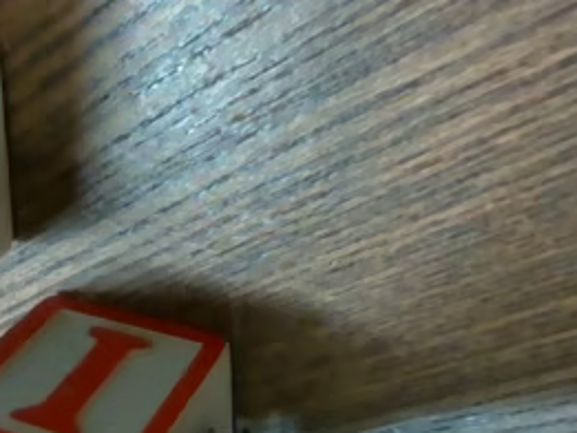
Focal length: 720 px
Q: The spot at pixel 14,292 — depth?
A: Roughly 10.9 centimetres.
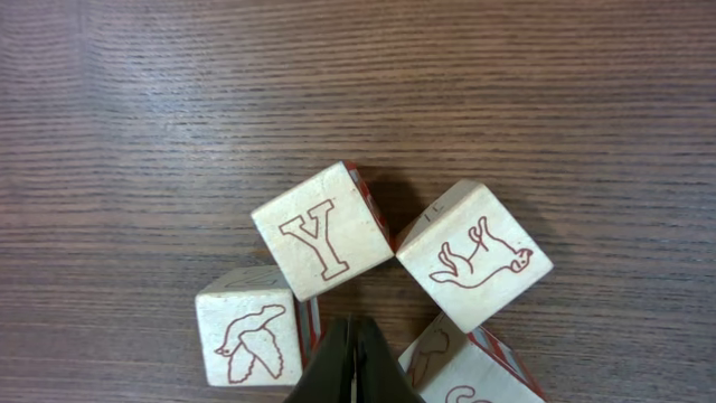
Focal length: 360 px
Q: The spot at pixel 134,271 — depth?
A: Roughly 14.2 centimetres.
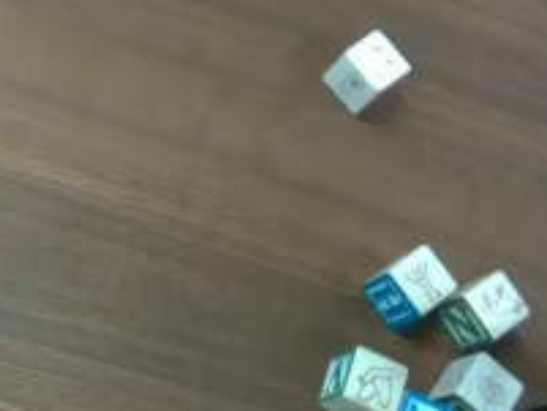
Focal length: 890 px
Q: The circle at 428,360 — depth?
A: Roughly 51.3 centimetres.
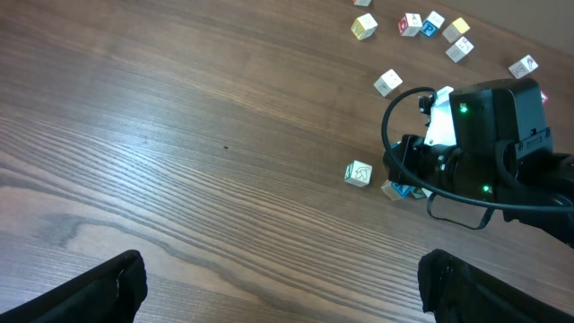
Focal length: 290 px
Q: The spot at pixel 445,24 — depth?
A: Roughly 59.8 centimetres.
